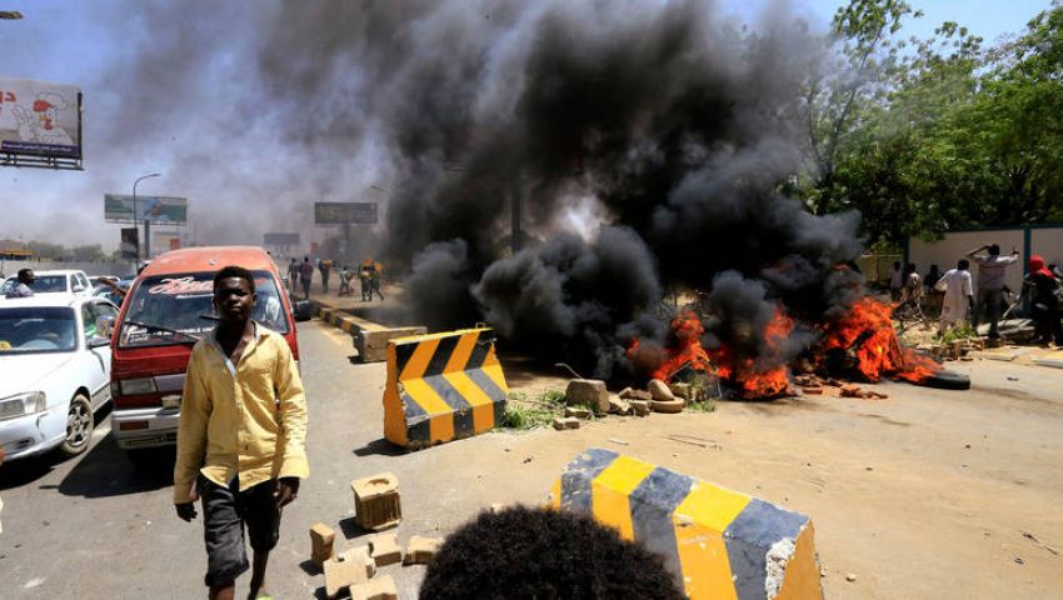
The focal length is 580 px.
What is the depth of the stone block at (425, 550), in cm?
327.5
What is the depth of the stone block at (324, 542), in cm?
329.9
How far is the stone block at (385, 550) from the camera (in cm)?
327.9
